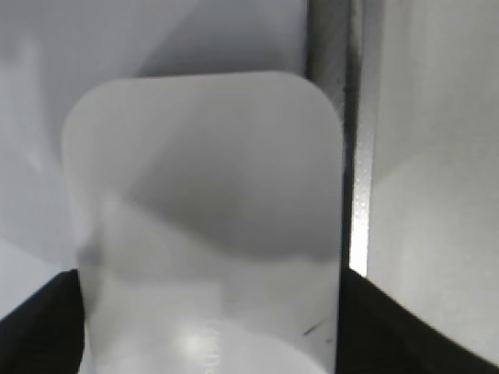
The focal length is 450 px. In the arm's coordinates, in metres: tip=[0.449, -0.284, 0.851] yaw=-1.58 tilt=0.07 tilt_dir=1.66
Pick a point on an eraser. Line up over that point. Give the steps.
Eraser: at (205, 249)
Going straight down, the gripper lands at: (202, 298)
Error right in the picture ≈ 0.001 m
Error up in the picture ≈ 0.020 m
Picture right, in the arm's axes = (cos(yaw), sin(yaw)) = (cos(-1.58), sin(-1.58)) = (-0.009, -1.000)
Picture up, in the arm's axes = (-sin(yaw), cos(yaw)) = (1.000, -0.009)
Move = error right × picture right + error up × picture up = 0.001 × (-0.009, -1.000) + 0.020 × (1.000, -0.009) = (0.020, -0.001) m
Target = tip + move = (0.449, -0.284) + (0.020, -0.001) = (0.469, -0.285) m
Distance to move = √(0.020² + (-0.001)²) = 0.02002 m
Lined up before the move (within 0.02 m)? 0.02002 ≥ 0.02, so no
